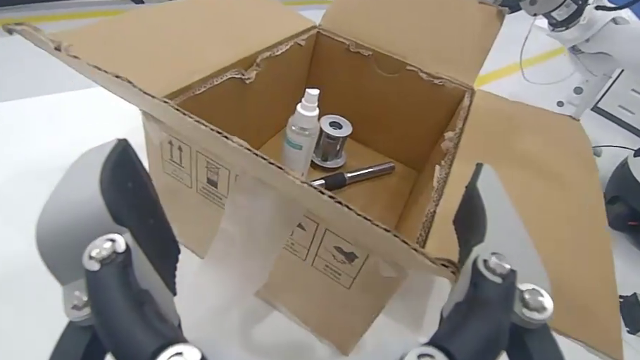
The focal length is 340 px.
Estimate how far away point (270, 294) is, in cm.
32.6
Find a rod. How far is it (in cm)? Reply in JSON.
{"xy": [352, 177], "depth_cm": 47.4}
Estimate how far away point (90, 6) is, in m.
2.156
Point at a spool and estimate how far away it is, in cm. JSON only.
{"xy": [334, 139], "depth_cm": 46.0}
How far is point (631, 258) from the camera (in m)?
1.371
